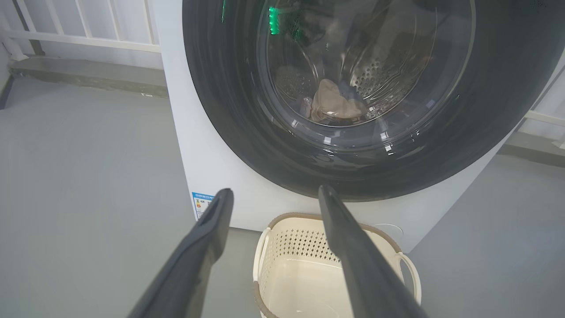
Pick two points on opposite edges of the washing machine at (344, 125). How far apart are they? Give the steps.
Actual span: about 52.7 cm
Edge pixels: (175, 125), (515, 125)
Apparent span = 515 - 175 = 340 px
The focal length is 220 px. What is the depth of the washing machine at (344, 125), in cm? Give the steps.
Depth = focal length * actual span / apparent span = 220 * 52.7 / 340 = 34.1 cm
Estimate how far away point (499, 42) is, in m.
0.238
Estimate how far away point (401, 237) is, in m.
0.513
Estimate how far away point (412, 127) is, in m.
0.346
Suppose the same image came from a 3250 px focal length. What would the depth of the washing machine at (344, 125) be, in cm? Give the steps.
Depth = focal length * actual span / apparent span = 3250 * 52.7 / 340 = 503.8 cm
